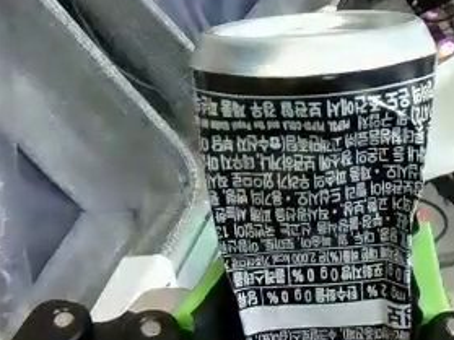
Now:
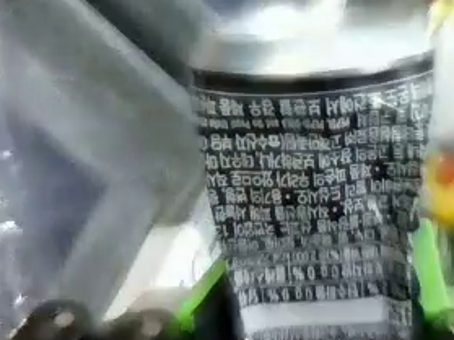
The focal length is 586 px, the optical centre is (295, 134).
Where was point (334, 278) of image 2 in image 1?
moved
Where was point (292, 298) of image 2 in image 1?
moved
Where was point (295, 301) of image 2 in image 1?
moved
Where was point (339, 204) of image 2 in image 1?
moved
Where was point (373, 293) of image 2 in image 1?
moved
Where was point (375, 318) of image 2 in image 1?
moved
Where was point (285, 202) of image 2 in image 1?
moved
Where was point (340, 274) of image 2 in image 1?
moved
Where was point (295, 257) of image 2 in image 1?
moved
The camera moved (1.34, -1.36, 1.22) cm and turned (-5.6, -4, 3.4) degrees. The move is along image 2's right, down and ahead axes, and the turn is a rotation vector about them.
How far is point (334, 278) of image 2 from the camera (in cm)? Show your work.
Same point in image 1: it moved, so can't triangulate
Depth by eye: about 12.3 cm
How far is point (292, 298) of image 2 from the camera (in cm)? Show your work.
Same point in image 1: it moved, so can't triangulate
Depth by eye: about 12.5 cm
